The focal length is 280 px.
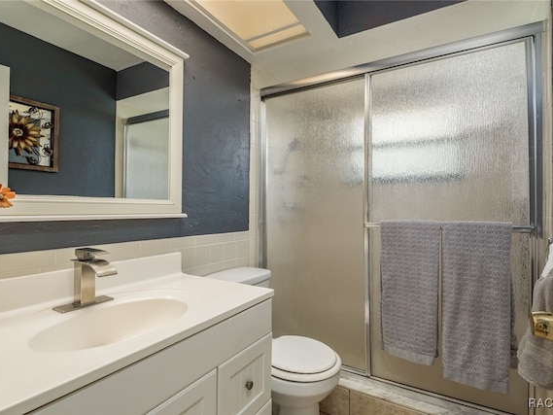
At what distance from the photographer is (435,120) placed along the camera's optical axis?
1.48m

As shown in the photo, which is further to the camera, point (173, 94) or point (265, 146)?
point (265, 146)

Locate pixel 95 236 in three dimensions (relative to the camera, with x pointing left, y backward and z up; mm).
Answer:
(694, -1134, -112)

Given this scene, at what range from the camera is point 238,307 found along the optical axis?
942mm

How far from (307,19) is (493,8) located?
0.89 m

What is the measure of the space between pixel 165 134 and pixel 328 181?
98 cm

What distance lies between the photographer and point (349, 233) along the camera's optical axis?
5.67 ft

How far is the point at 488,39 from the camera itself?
1.34 meters

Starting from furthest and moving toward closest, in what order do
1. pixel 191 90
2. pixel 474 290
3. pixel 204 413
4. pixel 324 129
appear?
pixel 324 129 > pixel 191 90 > pixel 474 290 > pixel 204 413

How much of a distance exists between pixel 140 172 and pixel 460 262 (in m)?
1.54

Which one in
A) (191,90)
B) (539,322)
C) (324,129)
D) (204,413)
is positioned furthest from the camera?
(324,129)

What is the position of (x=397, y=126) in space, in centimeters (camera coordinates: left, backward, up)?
(-69, -159, 46)

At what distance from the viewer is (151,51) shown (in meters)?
1.32

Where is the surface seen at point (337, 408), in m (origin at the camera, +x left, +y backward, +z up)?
(-0.35, -1.60, -1.14)

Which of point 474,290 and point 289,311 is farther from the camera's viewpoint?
point 289,311

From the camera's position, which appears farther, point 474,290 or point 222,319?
point 474,290

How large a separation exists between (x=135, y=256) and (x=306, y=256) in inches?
40.8

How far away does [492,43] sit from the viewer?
1341mm

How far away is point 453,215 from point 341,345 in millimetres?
1028

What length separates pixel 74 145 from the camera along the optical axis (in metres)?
1.09

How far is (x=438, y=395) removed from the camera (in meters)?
1.47

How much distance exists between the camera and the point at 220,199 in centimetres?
171

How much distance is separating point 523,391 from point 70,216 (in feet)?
6.86
